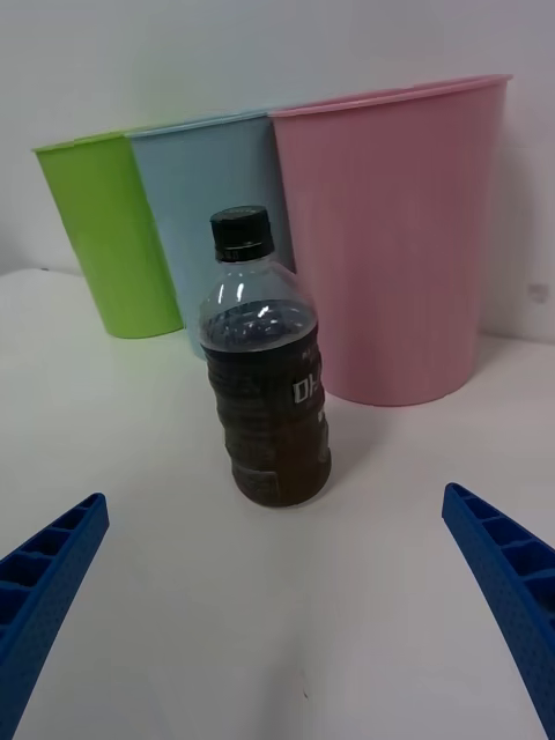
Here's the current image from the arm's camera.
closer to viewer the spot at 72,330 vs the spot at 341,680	The spot at 341,680.
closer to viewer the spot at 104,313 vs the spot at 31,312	The spot at 104,313.
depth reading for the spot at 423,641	214 mm.
